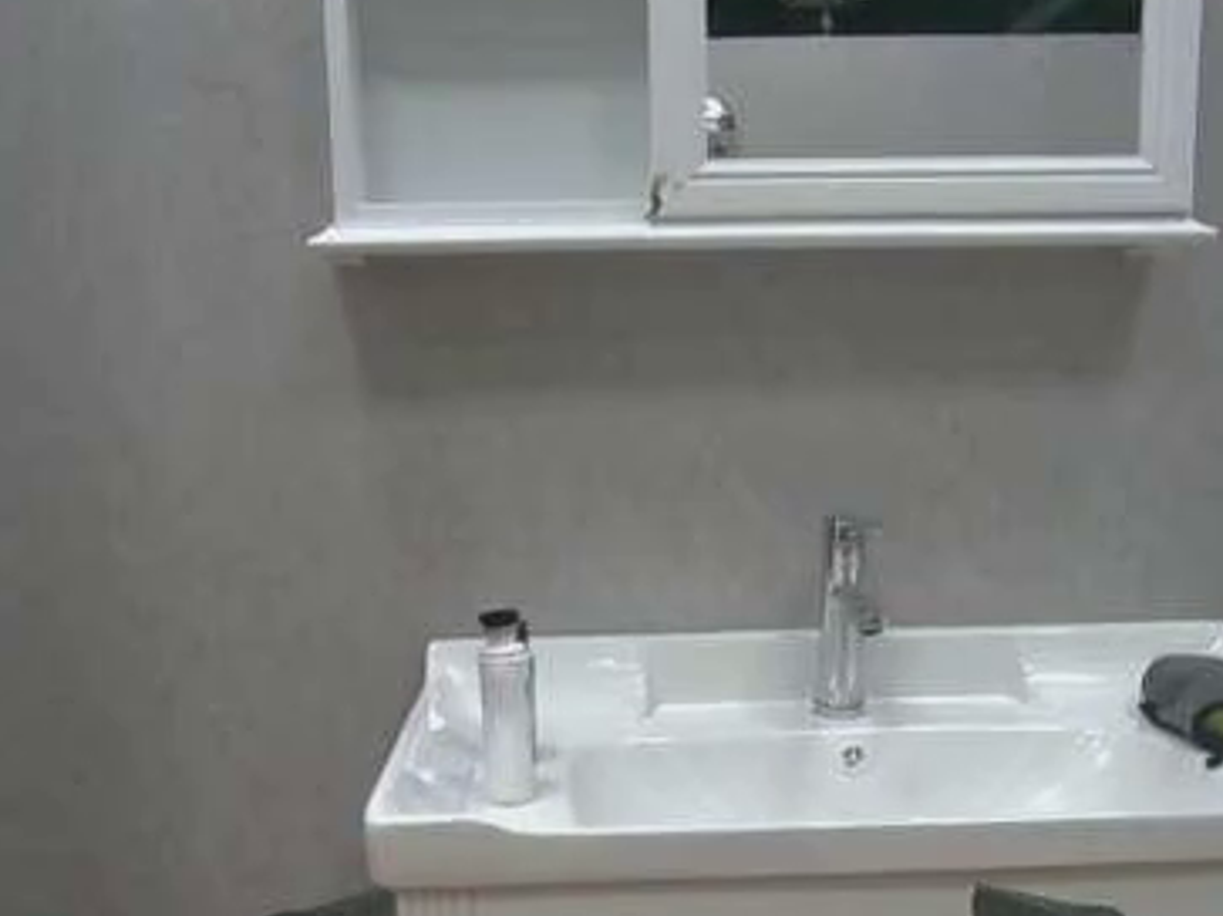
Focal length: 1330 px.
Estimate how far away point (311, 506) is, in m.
1.277
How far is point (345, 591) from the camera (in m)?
1.294
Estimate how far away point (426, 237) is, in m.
1.130
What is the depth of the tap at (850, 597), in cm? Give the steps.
Physical span ~ 18.7 cm
Endpoints: (843, 716), (855, 521)
Span in pixels = sqrt((855 - 843)**2 + (716 - 521)**2) = 195 px
Depth = focal length * physical span / span in pixels = 1330 * 18.7 / 195 = 127.5 cm
